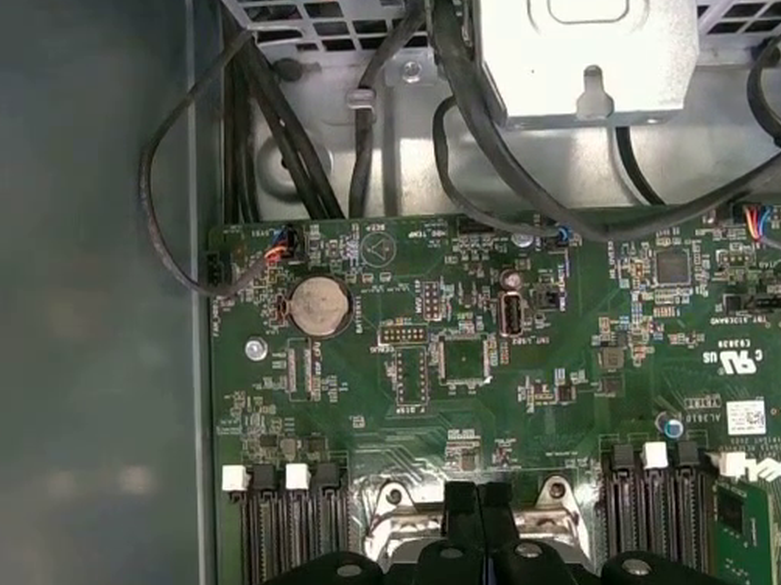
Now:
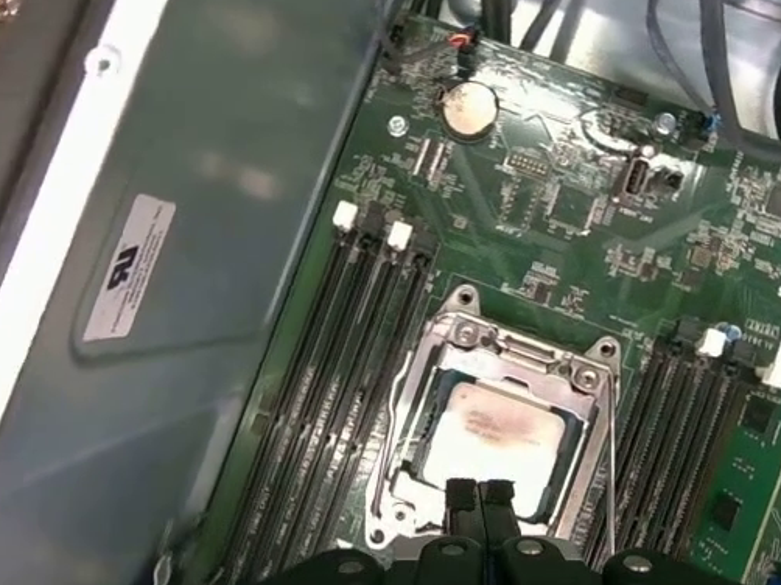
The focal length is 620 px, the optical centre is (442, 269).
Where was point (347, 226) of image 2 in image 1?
[241, 488]
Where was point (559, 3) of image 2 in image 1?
[372, 144]
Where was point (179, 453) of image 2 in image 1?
out of view
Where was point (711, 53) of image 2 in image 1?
[524, 195]
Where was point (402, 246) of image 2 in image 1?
[304, 486]
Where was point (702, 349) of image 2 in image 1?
[648, 464]
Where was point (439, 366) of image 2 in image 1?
hidden
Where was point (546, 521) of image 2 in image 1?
out of view
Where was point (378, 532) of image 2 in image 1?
out of view
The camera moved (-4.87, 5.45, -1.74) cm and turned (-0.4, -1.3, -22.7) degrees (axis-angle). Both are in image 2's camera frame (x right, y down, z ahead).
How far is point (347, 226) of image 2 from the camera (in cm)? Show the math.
Same point in image 1: (241, 488)
Lens distortion: small
With the camera's turn undone = (241, 488) rotated by (0.4, 1.3, 22.7) degrees = (189, 391)
Parallax in y = 391 - 226 = 165 px
Pixels from centre = 391 - 269 = 122 px
Depth = (focal length × move down - pixels from centre × move ahead) / parallax = (620 × 5.45 - 122 × (-1.74)) / 165 = (3379 - (-212.28)) / 165 = 3591.28 / 165 = 21.8 cm
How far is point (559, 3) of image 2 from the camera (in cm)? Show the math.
Same point in image 1: (372, 144)
Lens distortion: small
With the camera's turn undone = (372, 144) rotated by (0.4, 1.3, 22.7) degrees = (440, 125)
Parallax in y = 125 - 3 = 122 px
Pixels from centre = 125 - 269 = -144 px
Depth = (focal length × move down - pixels from centre × move ahead) / parallax = (620 × 5.45 - (-144) × (-1.74)) / 122 = (3379 - 250.56) / 122 = 3128.44 / 122 = 25.6 cm
